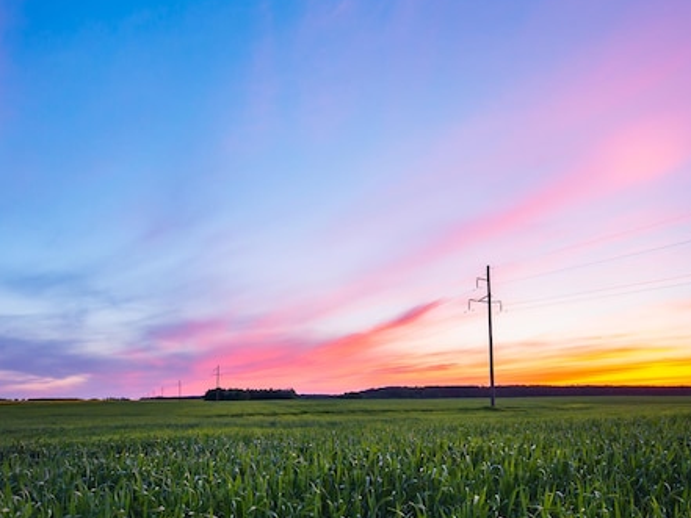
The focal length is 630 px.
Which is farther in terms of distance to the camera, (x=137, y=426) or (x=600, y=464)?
(x=137, y=426)

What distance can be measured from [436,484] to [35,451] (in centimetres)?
1462

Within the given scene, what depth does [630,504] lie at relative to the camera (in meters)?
9.38

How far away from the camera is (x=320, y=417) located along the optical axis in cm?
5369

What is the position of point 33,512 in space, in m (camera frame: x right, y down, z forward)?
(-3.89, 3.17, 8.01)

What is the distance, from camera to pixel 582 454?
44.0 feet

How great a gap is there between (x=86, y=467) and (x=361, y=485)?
5280mm

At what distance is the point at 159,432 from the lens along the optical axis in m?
30.6

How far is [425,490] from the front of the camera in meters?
10.0

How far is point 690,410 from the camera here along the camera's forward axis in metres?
43.4

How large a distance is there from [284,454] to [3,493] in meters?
5.97

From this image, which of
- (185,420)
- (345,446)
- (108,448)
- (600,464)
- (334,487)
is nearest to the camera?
(334,487)

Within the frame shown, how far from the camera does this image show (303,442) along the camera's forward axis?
1769 cm

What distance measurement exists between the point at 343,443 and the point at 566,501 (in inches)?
295

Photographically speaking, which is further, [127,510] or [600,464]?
[600,464]

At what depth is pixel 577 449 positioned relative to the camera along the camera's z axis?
14.2m

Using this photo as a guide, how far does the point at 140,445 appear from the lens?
64.3 feet

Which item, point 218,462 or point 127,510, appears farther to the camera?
point 218,462

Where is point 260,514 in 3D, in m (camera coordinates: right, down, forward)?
(-1.11, 3.36, 8.42)

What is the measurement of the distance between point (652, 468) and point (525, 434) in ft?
21.6

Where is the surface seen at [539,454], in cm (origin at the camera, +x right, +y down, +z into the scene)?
(387, 390, 1261)

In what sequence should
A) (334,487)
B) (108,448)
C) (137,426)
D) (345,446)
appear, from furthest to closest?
(137,426) > (108,448) > (345,446) > (334,487)

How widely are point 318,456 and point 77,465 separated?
4661 mm
